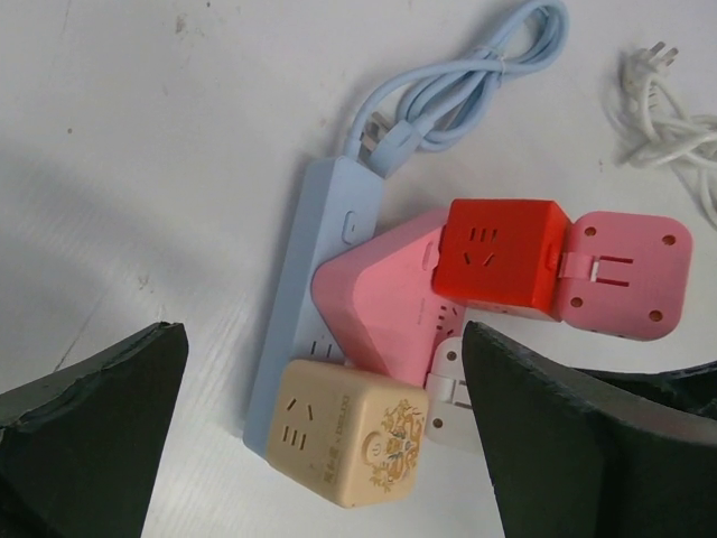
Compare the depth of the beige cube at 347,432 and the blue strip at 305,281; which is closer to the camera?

the beige cube

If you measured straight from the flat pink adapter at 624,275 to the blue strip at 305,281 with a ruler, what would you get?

about 16.9 cm

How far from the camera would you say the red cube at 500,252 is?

about 27.2 cm

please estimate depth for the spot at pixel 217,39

about 28.1 cm

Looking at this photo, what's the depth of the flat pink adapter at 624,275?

about 26.2 cm

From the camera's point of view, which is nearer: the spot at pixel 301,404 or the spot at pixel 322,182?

the spot at pixel 301,404

